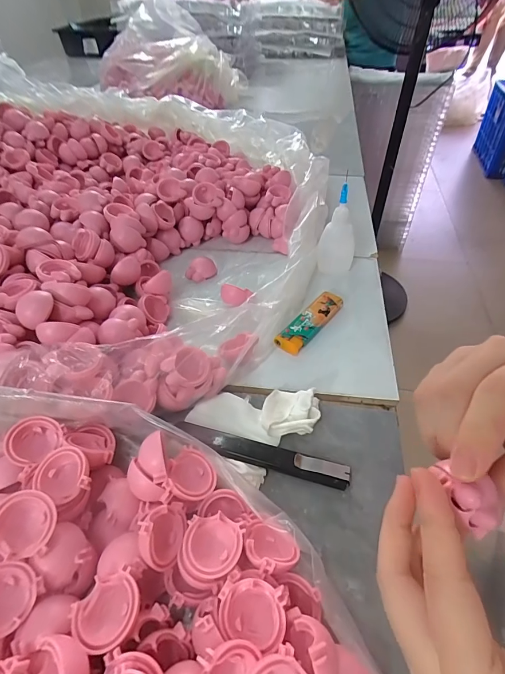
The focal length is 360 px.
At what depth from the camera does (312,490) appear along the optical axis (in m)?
0.229

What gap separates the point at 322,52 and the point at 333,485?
157.5cm

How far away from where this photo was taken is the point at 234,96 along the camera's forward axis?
88.6 cm

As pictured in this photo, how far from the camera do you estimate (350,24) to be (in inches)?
57.02

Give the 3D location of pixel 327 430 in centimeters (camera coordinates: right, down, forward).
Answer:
(5.3, 6.7, 25.7)

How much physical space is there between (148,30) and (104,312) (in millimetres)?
835

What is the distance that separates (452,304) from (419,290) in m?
0.194

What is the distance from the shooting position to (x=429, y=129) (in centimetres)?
148.4

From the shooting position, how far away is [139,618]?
166 millimetres

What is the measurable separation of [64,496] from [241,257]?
0.938ft

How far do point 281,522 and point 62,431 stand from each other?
141 millimetres

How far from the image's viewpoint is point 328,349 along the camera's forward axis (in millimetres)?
311

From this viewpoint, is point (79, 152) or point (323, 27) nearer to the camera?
point (79, 152)

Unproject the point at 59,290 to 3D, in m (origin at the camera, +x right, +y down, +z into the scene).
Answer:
(-0.144, -0.034, 0.269)

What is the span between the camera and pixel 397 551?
0.166 metres

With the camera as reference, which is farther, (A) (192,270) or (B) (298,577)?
(A) (192,270)

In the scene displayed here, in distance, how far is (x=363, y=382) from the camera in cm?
28.7

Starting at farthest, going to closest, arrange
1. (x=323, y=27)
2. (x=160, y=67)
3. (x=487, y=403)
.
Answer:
1. (x=323, y=27)
2. (x=160, y=67)
3. (x=487, y=403)

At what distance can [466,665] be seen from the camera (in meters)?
0.126

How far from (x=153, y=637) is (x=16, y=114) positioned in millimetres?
599

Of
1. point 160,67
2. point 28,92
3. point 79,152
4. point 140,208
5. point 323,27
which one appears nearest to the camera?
point 140,208

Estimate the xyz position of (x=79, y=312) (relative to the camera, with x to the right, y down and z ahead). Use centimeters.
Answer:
(-13.2, -1.9, 27.7)

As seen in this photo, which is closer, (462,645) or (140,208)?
(462,645)
